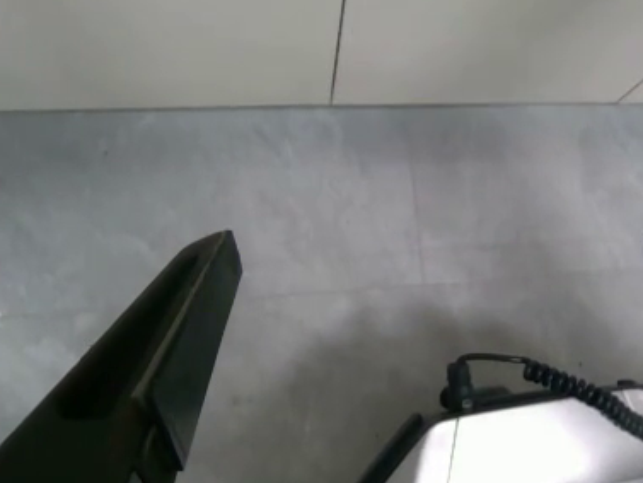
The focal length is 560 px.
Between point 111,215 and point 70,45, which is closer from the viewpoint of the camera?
point 70,45

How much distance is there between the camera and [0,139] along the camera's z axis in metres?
0.751

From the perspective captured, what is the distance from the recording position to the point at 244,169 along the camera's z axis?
765mm

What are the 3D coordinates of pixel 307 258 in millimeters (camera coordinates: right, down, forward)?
(-16, 23, 748)

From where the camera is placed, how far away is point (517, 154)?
2.602ft

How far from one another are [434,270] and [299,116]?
0.915ft

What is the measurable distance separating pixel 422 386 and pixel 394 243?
195 millimetres

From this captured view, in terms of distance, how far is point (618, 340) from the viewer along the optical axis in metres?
0.742

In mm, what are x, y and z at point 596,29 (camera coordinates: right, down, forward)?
(277, -216, 541)

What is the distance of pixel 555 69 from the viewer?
2.022 ft

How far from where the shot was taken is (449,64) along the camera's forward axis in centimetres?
59.1

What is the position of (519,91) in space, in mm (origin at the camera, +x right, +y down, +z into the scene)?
(243, -185, 668)

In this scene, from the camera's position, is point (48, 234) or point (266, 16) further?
point (48, 234)

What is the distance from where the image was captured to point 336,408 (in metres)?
0.705

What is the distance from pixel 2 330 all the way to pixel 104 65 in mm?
348

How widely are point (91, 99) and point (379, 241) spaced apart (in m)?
0.370

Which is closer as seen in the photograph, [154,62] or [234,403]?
[154,62]

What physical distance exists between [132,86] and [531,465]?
53.7cm

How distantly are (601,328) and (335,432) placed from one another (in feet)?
1.315

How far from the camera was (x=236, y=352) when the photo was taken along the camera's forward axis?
0.720 meters

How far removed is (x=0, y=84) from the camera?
1.932ft
